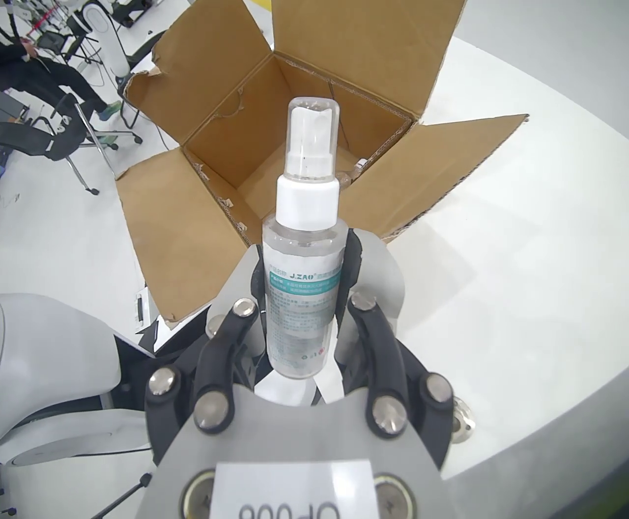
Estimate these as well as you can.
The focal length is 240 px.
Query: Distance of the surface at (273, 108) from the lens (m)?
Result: The surface at (273, 108) sits about 0.458 m away.
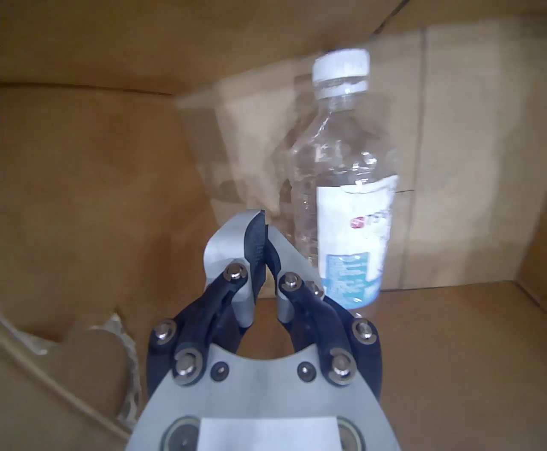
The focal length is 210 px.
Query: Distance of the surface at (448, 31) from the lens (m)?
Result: The surface at (448, 31) sits about 0.111 m away.
